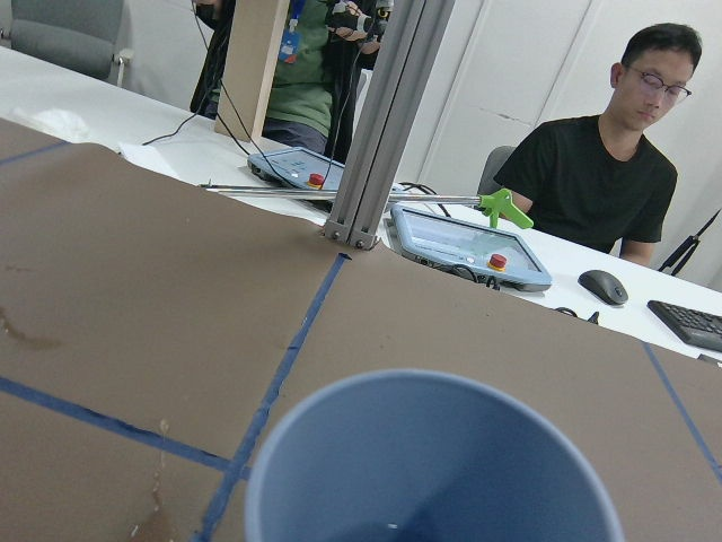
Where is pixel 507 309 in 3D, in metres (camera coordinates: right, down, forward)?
(0.173, 0.049, 0.623)

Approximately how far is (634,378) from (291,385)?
362 millimetres

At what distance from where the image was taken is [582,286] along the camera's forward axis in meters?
1.000

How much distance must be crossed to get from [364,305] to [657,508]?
1.029 ft

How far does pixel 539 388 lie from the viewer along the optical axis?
0.491m

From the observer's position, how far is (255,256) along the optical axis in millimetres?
614

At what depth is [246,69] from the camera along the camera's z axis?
1.191m

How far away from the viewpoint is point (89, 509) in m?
0.297

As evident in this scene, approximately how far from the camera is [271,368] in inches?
17.35

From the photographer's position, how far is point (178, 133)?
1242 mm

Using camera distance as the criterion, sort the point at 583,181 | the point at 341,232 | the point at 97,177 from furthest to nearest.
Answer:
the point at 583,181
the point at 97,177
the point at 341,232

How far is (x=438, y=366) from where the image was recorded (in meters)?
0.493

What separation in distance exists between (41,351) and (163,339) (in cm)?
9.0

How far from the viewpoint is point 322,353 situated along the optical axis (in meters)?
0.473

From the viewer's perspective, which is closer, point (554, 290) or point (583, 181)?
point (554, 290)

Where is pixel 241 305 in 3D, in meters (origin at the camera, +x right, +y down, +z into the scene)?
(-0.120, 0.036, 0.518)

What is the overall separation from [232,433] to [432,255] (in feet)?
1.959

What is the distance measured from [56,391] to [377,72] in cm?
42.9

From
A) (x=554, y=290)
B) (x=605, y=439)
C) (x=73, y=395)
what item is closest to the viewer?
(x=73, y=395)

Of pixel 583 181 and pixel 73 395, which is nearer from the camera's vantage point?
pixel 73 395

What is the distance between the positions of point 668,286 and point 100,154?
1.099 m

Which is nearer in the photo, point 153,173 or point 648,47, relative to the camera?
point 153,173

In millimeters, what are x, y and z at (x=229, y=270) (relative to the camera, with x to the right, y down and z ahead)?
(-146, 1, 575)
